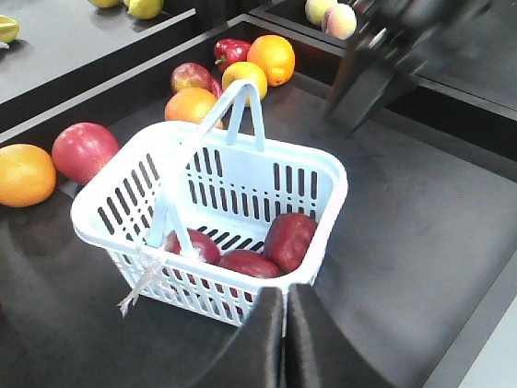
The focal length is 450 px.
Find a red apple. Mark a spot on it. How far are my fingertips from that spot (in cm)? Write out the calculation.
Where the fingertips would meet: pixel (285, 313), depth: about 12.0 cm
Red apple: pixel (85, 146), depth: about 66.9 cm
Forward = object depth - fingertip depth = 66.9 - 12.0 = 54.9 cm
Right of the fingertips: about -29.2 cm
Down from the fingertips: about -10.9 cm
Straight-line distance = sqrt(forward^2 + right^2 + down^2) = sqrt(54.9^2 + (-29.2)^2 + (-10.9)^2) = 63.1 cm
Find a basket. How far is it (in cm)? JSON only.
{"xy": [205, 174], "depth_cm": 60.8}
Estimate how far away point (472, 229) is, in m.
0.627
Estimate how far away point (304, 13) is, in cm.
107.9
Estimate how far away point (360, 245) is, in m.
0.622
